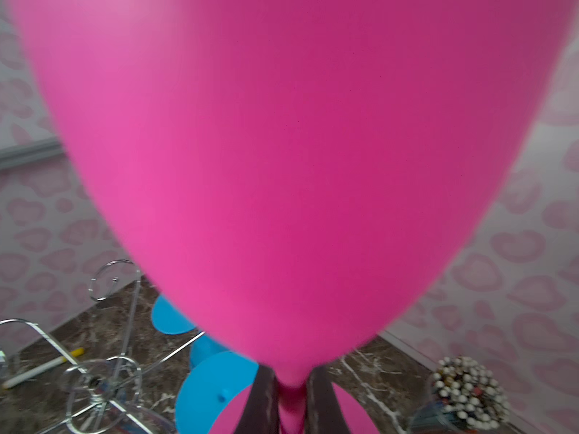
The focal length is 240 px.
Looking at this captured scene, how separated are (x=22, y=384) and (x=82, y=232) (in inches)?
12.94

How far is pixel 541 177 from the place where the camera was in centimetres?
31.4

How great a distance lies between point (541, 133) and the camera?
0.984 feet

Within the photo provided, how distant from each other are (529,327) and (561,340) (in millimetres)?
37

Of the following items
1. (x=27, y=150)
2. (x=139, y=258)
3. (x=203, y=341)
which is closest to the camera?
(x=139, y=258)

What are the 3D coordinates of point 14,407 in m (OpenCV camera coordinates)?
(-0.557, 0.360, 0.487)

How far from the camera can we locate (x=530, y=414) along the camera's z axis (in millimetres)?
450

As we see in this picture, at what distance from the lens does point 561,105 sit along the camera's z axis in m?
0.280

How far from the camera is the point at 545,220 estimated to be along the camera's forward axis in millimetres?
329

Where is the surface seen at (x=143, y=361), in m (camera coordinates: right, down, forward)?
(-0.332, 0.308, 0.552)

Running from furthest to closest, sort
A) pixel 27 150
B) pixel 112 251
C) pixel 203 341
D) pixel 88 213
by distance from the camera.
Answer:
pixel 112 251
pixel 88 213
pixel 27 150
pixel 203 341

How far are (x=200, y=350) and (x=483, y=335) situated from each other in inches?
19.55

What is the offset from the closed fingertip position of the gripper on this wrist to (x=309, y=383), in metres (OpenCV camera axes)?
(0.007, -0.006, -0.024)

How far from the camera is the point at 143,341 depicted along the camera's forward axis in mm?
586

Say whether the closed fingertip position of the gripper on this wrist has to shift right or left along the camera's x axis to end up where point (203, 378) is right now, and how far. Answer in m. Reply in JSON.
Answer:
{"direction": "left", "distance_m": 0.078}

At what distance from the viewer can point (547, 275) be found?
13.80 inches

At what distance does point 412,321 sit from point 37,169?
35.72 inches

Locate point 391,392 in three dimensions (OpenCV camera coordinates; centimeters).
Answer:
(3.0, 4.9, 7.2)

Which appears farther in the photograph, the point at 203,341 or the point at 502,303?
the point at 502,303

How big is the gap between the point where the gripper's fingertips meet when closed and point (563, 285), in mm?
463

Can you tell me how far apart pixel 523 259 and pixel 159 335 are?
74.3cm

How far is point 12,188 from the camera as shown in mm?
531

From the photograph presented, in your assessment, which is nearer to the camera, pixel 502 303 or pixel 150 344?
pixel 502 303

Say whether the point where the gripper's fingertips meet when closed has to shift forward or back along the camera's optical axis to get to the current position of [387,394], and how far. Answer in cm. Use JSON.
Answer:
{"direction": "back", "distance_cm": 2.0}

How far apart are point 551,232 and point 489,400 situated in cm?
22.6

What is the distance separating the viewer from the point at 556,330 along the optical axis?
37.1 cm
